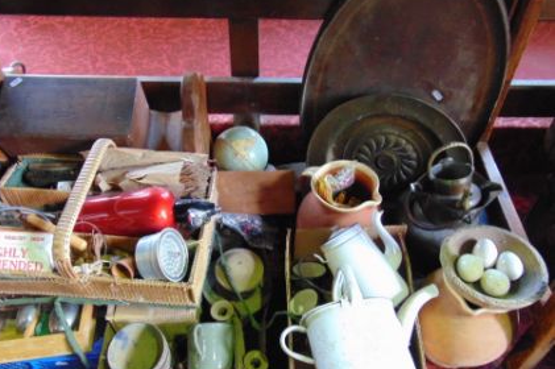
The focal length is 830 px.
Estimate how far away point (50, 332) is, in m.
1.470
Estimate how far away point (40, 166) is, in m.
1.565
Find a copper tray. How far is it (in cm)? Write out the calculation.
Position in the image: (414, 42)
Opposite edges: (306, 69), (506, 21)
Size in the image = sqrt((506 - 306)**2 + (69 - 21)**2) = 206 px
Actual size ~ 37.8 cm
Distance = focal length * actual size / size in the image = 830 * 37.8 / 206 = 152.3 cm
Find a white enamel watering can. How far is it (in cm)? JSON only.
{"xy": [361, 347], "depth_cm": 126.0}
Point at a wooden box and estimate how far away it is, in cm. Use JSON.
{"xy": [67, 113], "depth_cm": 155.4}
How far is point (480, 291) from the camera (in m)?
1.376
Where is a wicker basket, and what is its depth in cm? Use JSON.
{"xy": [95, 283], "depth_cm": 135.8}
